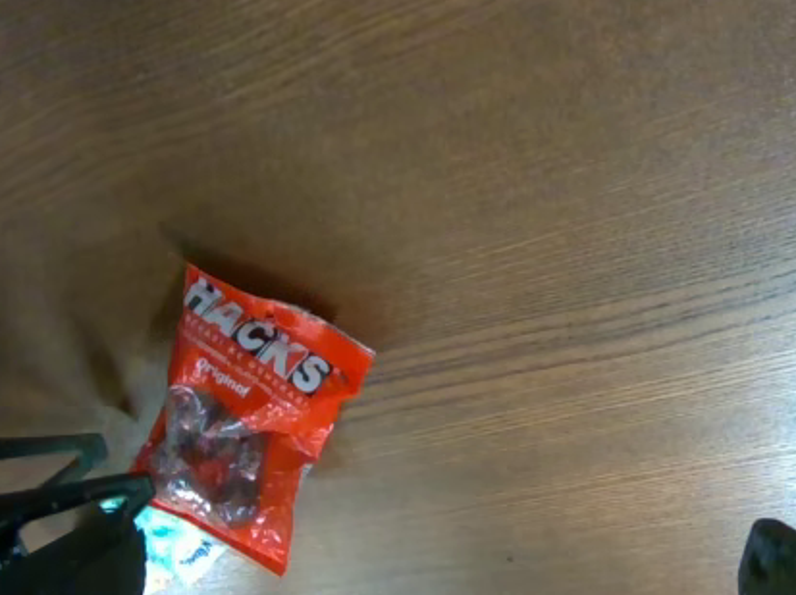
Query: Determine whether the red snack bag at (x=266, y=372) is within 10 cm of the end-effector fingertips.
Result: Nope.
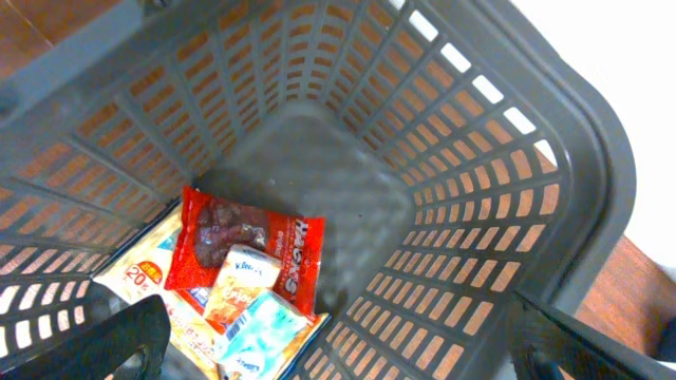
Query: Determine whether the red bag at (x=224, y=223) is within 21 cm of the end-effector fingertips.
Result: Nope.
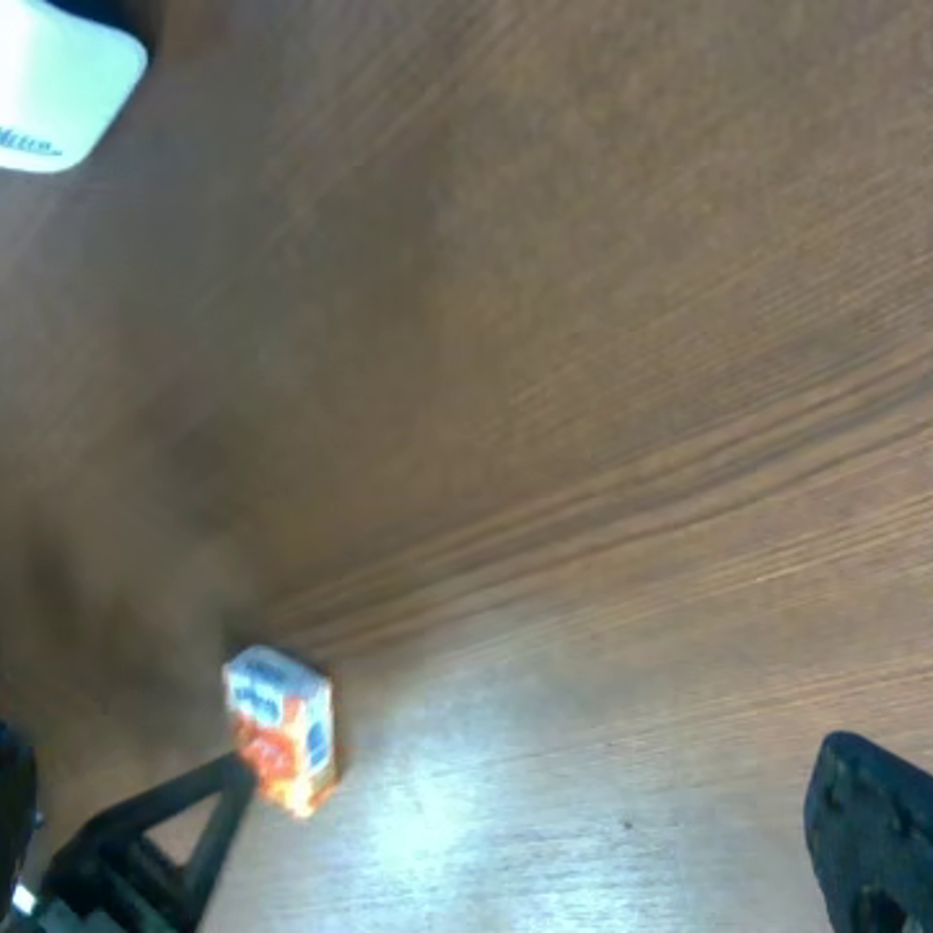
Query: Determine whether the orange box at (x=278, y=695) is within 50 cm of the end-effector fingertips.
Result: Yep.
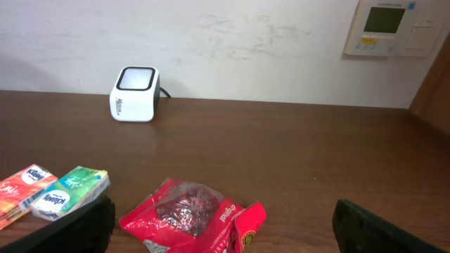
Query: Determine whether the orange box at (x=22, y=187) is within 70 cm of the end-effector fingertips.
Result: Yep.
